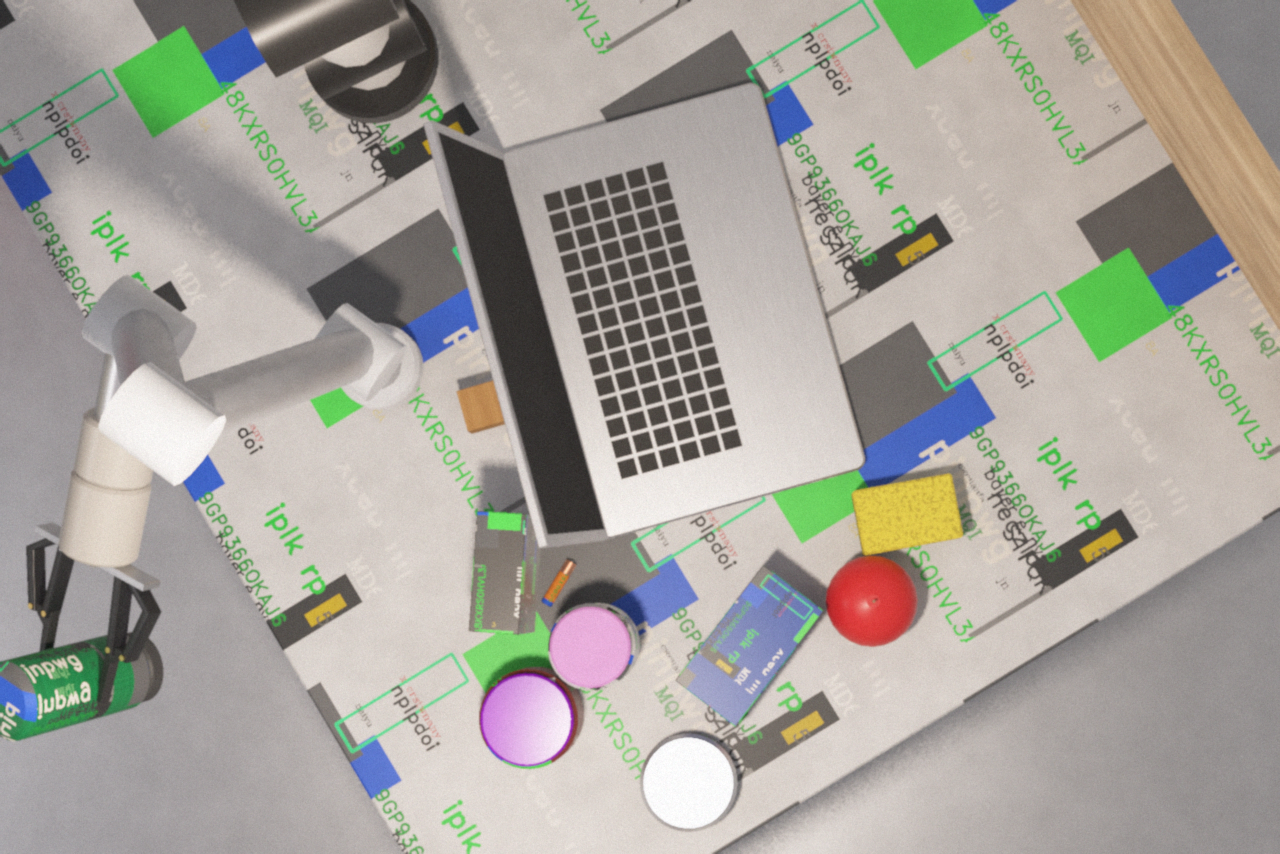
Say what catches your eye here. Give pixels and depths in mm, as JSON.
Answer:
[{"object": "jar", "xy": [530, 718], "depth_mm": 2239}, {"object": "battery", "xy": [558, 582], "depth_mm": 2341}]

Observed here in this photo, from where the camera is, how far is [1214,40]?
3.20 m

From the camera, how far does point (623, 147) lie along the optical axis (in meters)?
2.36

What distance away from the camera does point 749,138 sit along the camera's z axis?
92.83 inches

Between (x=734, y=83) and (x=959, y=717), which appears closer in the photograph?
(x=734, y=83)

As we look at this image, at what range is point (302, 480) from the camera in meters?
2.37

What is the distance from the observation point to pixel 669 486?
234.1cm

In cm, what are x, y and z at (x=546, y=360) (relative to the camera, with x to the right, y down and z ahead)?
(-8.1, -5.8, 230.0)

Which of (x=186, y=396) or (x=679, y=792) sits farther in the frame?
(x=679, y=792)

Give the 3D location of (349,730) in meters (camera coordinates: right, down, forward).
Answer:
(-0.257, 0.269, 2.350)

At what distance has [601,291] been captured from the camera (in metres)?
2.35

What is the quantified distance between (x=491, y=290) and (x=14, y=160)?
50.8cm

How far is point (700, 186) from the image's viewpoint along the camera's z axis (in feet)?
7.73

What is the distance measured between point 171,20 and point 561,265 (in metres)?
0.42

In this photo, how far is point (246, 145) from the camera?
2.39m

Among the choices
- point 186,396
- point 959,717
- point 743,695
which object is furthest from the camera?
point 959,717

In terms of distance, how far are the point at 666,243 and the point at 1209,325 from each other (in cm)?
48.5

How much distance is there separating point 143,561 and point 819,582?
3.783 ft
